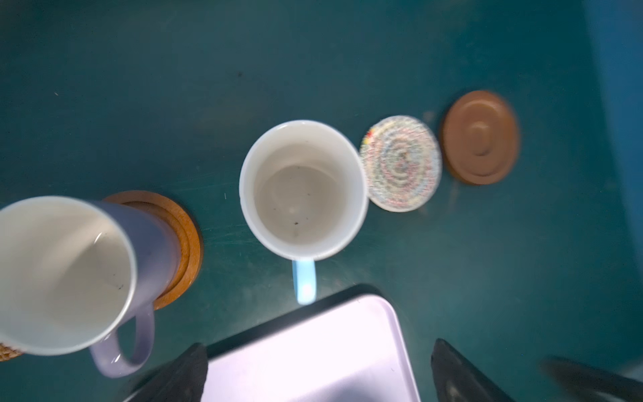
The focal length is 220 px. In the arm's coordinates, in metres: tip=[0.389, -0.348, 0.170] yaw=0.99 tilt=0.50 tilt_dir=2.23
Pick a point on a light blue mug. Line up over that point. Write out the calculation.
Light blue mug: pixel (302, 189)
Where the gripper would land: (299, 296)
Offset right in the image ≈ 0.012 m
Offset up in the image ≈ 0.080 m
Image right, in the arm's axes = (cos(yaw), sin(yaw)) = (cos(0.99), sin(0.99)) = (0.549, 0.836)
Image up, in the arm's axes = (-sin(yaw), cos(yaw)) = (-0.836, 0.549)
Move = offset right × image right + offset up × image up = 0.012 × (0.549, 0.836) + 0.080 × (-0.836, 0.549) = (-0.060, 0.054) m
New position = tip + move = (0.389, -0.348) + (-0.060, 0.054) = (0.329, -0.294) m
Length of the move = √((-0.060)² + 0.054²) = 0.081 m
Already lined up (within 0.02 m)? 0.081 ≥ 0.02, so no
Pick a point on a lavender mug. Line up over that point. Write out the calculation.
Lavender mug: pixel (66, 275)
Where the gripper would land: (299, 296)
Offset right in the image ≈ -0.169 m
Offset up in the image ≈ 0.013 m
Image right, in the arm's axes = (cos(yaw), sin(yaw)) = (cos(0.99), sin(0.99)) = (0.549, 0.836)
Image up, in the arm's axes = (-sin(yaw), cos(yaw)) = (-0.836, 0.549)
Move = offset right × image right + offset up × image up = -0.169 × (0.549, 0.836) + 0.013 × (-0.836, 0.549) = (-0.104, -0.134) m
New position = tip + move = (0.389, -0.348) + (-0.104, -0.134) = (0.285, -0.482) m
Length of the move = √((-0.104)² + (-0.134)²) = 0.170 m
Already lined up (within 0.02 m)? 0.170 ≥ 0.02, so no
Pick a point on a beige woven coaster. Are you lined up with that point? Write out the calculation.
Beige woven coaster: pixel (400, 163)
Where the gripper would land: (299, 296)
Offset right in the image ≈ 0.130 m
Offset up in the image ≈ 0.112 m
Image right, in the arm's axes = (cos(yaw), sin(yaw)) = (cos(0.99), sin(0.99)) = (0.549, 0.836)
Image up, in the arm's axes = (-sin(yaw), cos(yaw)) = (-0.836, 0.549)
Move = offset right × image right + offset up × image up = 0.130 × (0.549, 0.836) + 0.112 × (-0.836, 0.549) = (-0.022, 0.170) m
New position = tip + move = (0.389, -0.348) + (-0.022, 0.170) = (0.367, -0.178) m
Length of the move = √((-0.022)² + 0.170²) = 0.171 m
Lined up (within 0.02 m)? 0.171 ≥ 0.02, so no
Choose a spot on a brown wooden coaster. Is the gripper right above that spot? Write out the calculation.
Brown wooden coaster: pixel (481, 137)
Where the gripper would land: (299, 296)
Offset right in the image ≈ 0.239 m
Offset up in the image ≈ 0.146 m
Image right, in the arm's axes = (cos(yaw), sin(yaw)) = (cos(0.99), sin(0.99)) = (0.549, 0.836)
Image up, in the arm's axes = (-sin(yaw), cos(yaw)) = (-0.836, 0.549)
Move = offset right × image right + offset up × image up = 0.239 × (0.549, 0.836) + 0.146 × (-0.836, 0.549) = (0.009, 0.280) m
New position = tip + move = (0.389, -0.348) + (0.009, 0.280) = (0.398, -0.068) m
Length of the move = √(0.009² + 0.280²) = 0.280 m
Lined up (within 0.02 m)? 0.280 ≥ 0.02, so no
